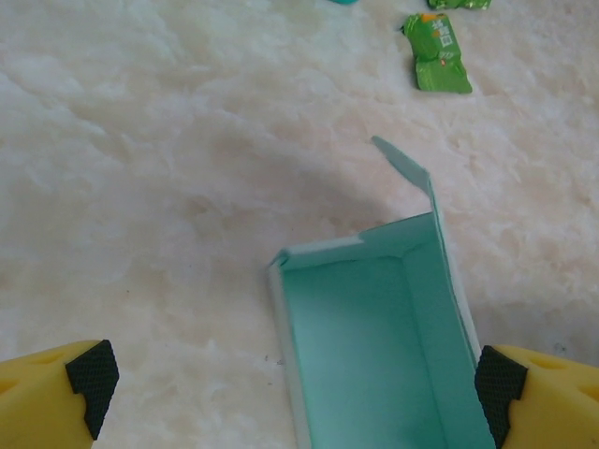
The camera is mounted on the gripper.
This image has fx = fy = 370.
Prompt: In image coordinates, must the green packet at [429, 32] move up or down to reach the box at [375, 327]?
Response: Down

Prompt: Would moving the gripper left take it away from the box at [375, 327]? Return a boolean.
Response: True

Prompt: Which way do you shift the gripper sideways to narrow the gap between it and the green packet?
Response: Right

